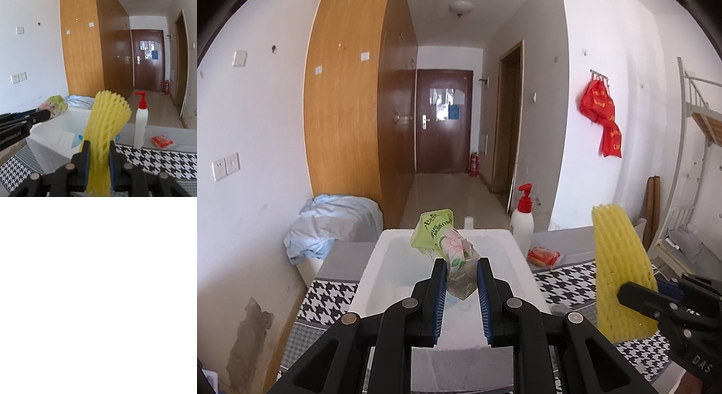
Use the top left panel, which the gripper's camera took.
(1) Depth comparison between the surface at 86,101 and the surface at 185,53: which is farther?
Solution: surface at 185,53
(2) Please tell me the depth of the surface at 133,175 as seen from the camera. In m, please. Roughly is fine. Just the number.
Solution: 0.06
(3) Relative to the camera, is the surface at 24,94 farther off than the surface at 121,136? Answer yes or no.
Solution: yes
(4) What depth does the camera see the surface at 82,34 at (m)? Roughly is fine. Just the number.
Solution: 1.36
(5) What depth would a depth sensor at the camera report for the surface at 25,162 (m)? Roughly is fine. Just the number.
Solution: 0.33
